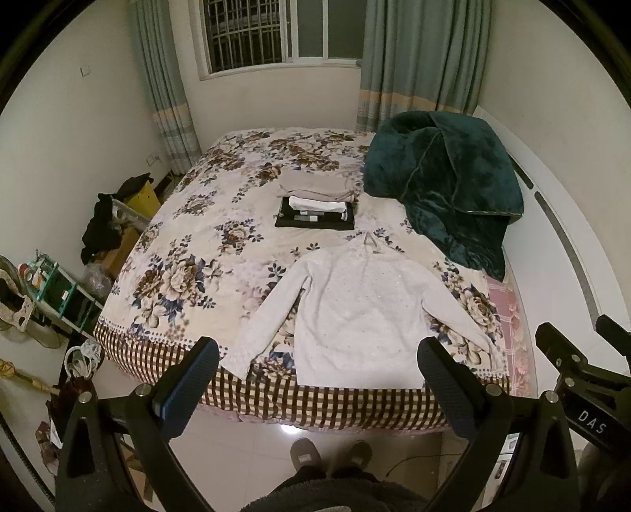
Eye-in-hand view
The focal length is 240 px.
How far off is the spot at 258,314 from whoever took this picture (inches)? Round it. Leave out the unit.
29

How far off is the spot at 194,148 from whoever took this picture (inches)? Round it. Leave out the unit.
71

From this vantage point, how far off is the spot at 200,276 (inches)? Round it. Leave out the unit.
33

